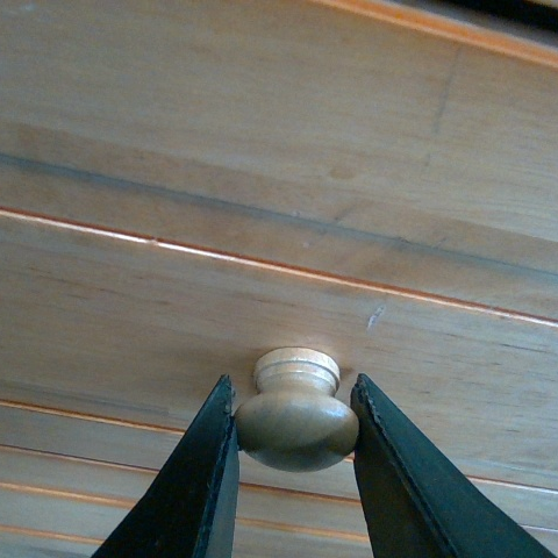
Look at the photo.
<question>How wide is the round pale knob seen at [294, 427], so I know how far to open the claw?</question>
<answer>About 2.1 cm.</answer>
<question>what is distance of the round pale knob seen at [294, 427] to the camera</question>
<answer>Close to 8.6 cm.</answer>
